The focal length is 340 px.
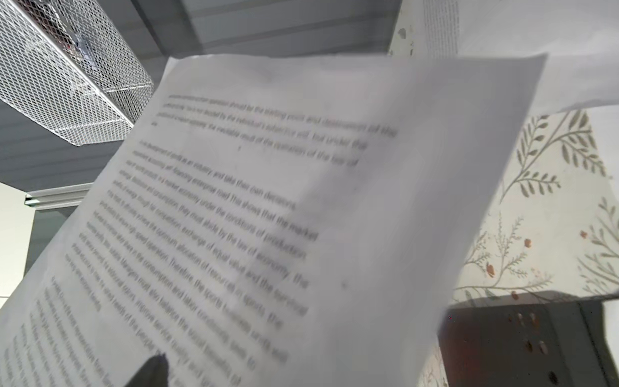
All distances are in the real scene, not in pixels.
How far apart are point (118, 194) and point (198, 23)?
36.2 cm

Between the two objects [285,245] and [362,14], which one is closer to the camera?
[285,245]

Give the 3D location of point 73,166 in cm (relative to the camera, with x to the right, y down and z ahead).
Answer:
(-57.2, -6.1, 75.4)

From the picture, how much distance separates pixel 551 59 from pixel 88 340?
260mm

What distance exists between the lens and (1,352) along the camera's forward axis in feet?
0.51

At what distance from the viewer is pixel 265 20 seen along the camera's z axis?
462mm

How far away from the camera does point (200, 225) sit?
0.13 m

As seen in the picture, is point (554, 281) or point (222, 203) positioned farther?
point (554, 281)

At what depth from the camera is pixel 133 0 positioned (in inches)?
15.56

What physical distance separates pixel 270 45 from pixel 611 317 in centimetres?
46.9

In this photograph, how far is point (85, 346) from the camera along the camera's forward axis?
0.428 feet

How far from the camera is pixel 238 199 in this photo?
129mm

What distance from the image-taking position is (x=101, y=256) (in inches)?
5.85

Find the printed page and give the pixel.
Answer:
(274, 228)

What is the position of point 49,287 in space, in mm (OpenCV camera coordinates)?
(-132, 45, 158)

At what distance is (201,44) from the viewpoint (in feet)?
1.58

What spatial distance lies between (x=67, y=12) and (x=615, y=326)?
450mm

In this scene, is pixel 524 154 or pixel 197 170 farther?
pixel 524 154
